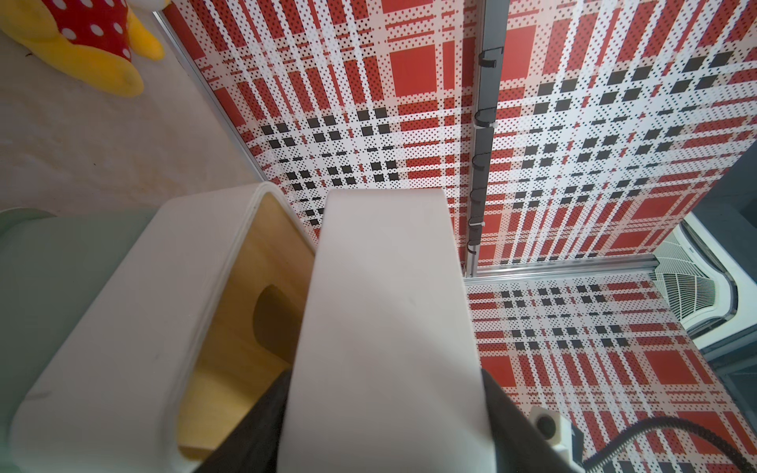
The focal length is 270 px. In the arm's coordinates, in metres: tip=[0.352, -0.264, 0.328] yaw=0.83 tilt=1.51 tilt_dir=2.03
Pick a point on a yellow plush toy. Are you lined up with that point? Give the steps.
Yellow plush toy: pixel (82, 35)
Where the gripper would land if lowered vertically: (222, 392)
Offset right in the picture ≈ -0.084 m
Offset up in the picture ≈ 0.252 m
Picture right, in the arm's axes = (cos(yaw), sin(yaw)) = (cos(0.83), sin(0.83)) = (0.675, 0.738)
Picture up, in the arm's axes = (-sin(yaw), cos(yaw)) = (-0.738, 0.675)
Move = offset right × picture right + offset up × picture up = -0.084 × (0.675, 0.738) + 0.252 × (-0.738, 0.675) = (-0.243, 0.108) m
Goal = tip + move = (0.352, -0.264) + (-0.243, 0.108) = (0.109, -0.156) m
Length of the move = √((-0.243)² + 0.108²) = 0.266 m
Lined up (within 0.02 m)? 0.266 ≥ 0.02, so no
